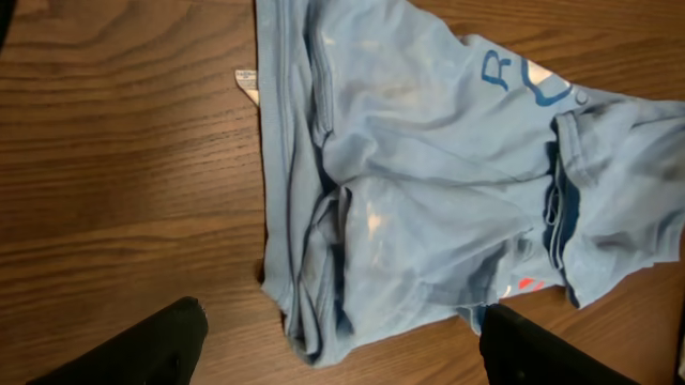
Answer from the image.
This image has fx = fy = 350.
Operator: Would the tool's pointing direction hit within 5 centimetres of the cloth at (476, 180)?
Robot: No.
Operator: Find the left/right offset of the small white tag at (246, 75) relative to the tips of the gripper. Answer in cm.
Robot: Left by 6.0 centimetres.
Operator: camera image wise should i go up or down to be aiming at the small white tag at (246, 75)
Robot: Up.
Operator: Distance of the cloth from the lens in cm?
Robot: Approx. 28.8 centimetres.
